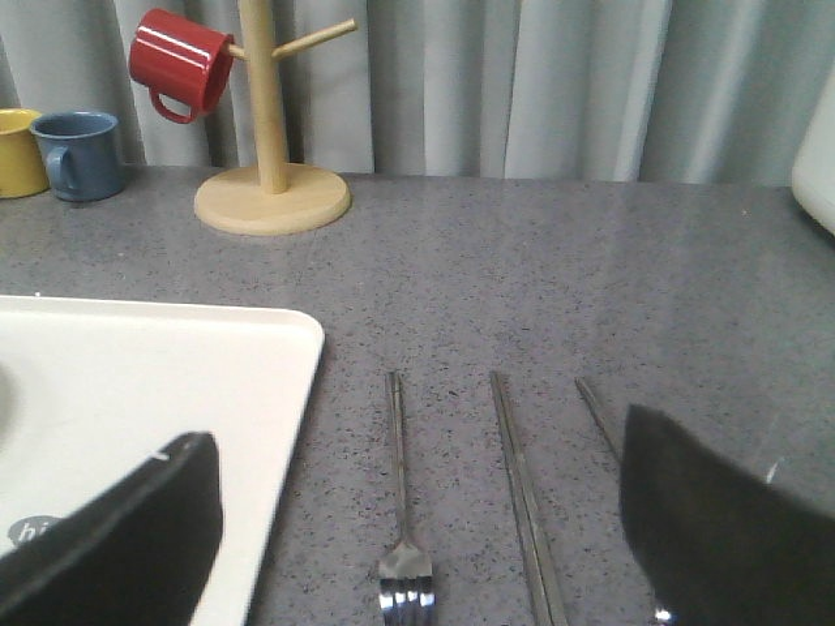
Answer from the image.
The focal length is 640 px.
How far must the jaws travel forward to reach the level of the slim shiny metal utensil seen at (546,599)? Roughly is fine. around 13 cm
How far must the jaws travel forward to reach the level of the tray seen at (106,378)? Roughly is fine. around 26 cm
How far must the jaws travel forward to reach the level of the fork seen at (405,570)? Roughly is fine. around 13 cm
The slim shiny metal utensil seen at (546,599) on the left side of the tool? (Y/N) N
how much left or right till im lined up with the tray
Roughly is fine. left 20 cm
